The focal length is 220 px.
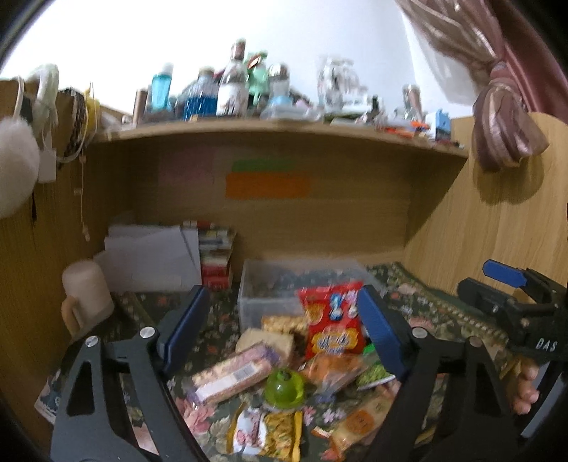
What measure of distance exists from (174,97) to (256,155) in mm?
243

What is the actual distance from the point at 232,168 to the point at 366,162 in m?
0.337

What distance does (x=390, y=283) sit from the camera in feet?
1.698

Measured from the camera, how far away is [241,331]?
33.3 centimetres

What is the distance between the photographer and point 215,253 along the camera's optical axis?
0.441 meters

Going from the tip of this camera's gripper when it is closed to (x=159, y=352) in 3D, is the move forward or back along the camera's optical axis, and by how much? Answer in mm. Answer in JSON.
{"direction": "back", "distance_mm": 70}

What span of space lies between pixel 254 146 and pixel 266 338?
1.316 ft

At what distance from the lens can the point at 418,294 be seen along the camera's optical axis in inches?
17.30

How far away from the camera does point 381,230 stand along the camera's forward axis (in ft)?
1.921

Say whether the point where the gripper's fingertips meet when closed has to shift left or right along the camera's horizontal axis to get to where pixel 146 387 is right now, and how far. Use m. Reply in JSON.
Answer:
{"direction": "left", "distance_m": 0.040}

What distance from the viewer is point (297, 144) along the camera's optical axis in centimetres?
49.2

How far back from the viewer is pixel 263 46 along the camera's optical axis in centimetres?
42.0

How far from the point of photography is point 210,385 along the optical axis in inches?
7.65

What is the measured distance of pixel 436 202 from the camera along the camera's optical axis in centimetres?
46.1

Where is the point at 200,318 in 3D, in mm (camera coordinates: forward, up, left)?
(90, -40, 38)

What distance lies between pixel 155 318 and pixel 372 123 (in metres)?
0.505

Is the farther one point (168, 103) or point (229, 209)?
point (229, 209)

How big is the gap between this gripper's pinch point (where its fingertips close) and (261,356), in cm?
15.5

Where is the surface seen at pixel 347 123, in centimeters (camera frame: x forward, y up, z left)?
(29.7, 16.3, -9.7)

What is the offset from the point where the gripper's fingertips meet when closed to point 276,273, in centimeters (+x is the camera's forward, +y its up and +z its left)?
(35.0, -5.9, 1.7)

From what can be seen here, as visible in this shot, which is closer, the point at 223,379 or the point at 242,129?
the point at 223,379

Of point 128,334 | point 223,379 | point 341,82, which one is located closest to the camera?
point 223,379

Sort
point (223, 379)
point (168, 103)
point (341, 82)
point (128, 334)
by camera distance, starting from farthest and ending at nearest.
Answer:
point (341, 82), point (168, 103), point (128, 334), point (223, 379)

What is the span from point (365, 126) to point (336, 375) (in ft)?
1.143

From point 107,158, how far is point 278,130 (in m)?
0.362

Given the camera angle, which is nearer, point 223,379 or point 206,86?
point 223,379

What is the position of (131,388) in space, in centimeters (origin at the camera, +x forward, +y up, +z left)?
(17.5, -20.4, 19.8)
